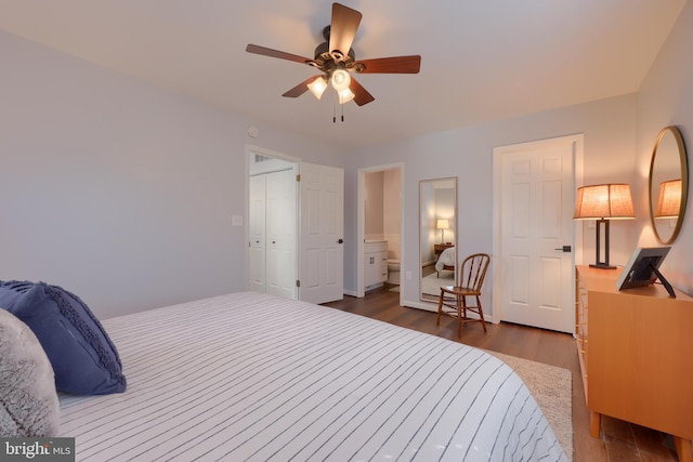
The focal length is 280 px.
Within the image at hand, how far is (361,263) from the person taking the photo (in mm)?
4406

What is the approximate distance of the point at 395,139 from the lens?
3916 mm

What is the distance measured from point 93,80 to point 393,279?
4805 millimetres

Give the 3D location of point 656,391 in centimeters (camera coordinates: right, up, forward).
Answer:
(153, -79, 138)

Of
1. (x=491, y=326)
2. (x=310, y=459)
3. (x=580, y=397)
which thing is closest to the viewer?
(x=310, y=459)

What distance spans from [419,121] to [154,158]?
2.74 metres

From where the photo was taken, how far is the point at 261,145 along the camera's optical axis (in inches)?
131

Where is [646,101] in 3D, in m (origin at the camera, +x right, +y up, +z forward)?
(2.38, 1.03, 2.22)

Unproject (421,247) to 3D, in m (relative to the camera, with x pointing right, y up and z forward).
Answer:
(1.01, -0.22, 3.77)

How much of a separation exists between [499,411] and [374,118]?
117 inches

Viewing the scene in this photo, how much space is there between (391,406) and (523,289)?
3.06 metres

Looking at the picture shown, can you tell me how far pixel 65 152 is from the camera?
2.07 meters

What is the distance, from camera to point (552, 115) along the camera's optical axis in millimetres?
2883

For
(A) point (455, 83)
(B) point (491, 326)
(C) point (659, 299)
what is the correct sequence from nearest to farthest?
(C) point (659, 299)
(A) point (455, 83)
(B) point (491, 326)

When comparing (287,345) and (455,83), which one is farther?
(455,83)

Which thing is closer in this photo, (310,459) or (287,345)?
(310,459)

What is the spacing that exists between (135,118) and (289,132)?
1.66 metres

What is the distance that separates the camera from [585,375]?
1.69 m

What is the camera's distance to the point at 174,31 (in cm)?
182

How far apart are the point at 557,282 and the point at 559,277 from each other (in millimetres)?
62

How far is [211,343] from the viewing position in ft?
3.83

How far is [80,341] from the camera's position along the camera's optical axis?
2.72ft
